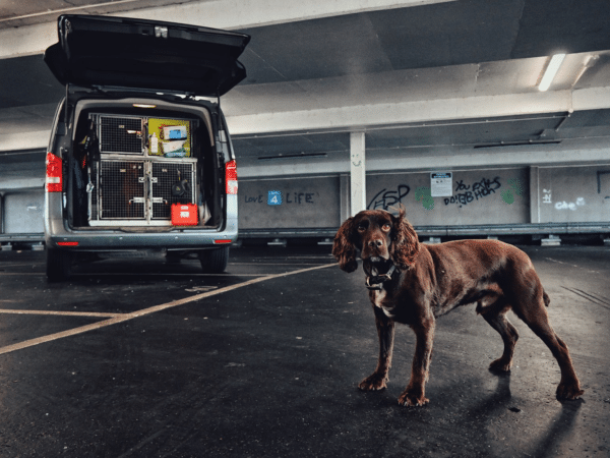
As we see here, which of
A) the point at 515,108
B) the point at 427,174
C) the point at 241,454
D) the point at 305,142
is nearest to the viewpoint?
the point at 241,454

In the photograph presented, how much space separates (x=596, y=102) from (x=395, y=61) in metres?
6.86

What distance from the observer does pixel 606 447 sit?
59.6 inches

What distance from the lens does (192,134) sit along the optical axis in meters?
6.15

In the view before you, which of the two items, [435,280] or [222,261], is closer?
[435,280]

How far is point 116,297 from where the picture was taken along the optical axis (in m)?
4.59

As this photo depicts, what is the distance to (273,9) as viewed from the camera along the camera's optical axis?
6584mm

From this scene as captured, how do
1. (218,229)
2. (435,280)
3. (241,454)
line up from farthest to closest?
(218,229), (435,280), (241,454)

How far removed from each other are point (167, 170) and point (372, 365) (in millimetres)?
4568

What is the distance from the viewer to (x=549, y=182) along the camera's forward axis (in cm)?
2249

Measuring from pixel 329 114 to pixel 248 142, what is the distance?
15.7 ft

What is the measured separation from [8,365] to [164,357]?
0.83 m

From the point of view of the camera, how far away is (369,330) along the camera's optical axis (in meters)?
3.18

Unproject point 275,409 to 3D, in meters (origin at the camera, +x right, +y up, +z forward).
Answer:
(-0.13, -0.75, 1.78)

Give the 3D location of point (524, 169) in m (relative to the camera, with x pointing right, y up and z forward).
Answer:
(11.37, 3.10, 22.73)

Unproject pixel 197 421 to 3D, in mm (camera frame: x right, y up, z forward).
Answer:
(-422, -755, 1661)

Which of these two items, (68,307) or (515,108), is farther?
(515,108)

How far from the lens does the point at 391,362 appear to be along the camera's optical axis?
2.43 m

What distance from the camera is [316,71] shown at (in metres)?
9.13

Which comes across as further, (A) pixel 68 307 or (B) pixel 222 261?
(B) pixel 222 261

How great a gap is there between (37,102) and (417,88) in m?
9.86

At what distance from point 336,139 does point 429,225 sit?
882 cm

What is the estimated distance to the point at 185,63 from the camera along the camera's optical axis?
16.6ft
